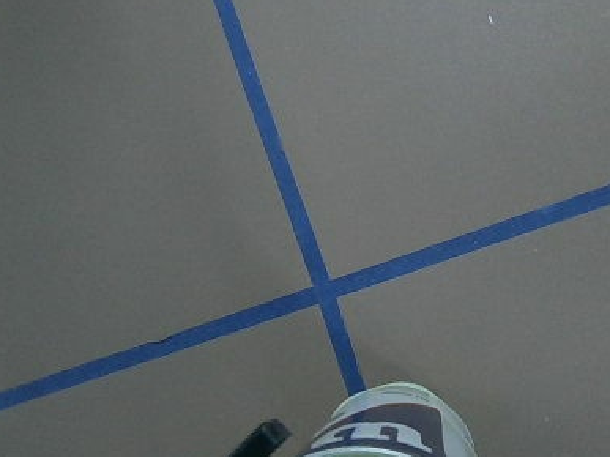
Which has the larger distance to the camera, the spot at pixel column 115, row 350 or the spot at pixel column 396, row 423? spot at pixel column 115, row 350
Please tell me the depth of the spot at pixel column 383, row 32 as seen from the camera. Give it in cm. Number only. 40.7
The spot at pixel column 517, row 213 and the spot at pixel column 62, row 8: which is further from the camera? spot at pixel column 62, row 8
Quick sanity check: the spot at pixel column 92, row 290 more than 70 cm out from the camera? No.
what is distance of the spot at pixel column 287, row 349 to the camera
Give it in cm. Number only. 39.5
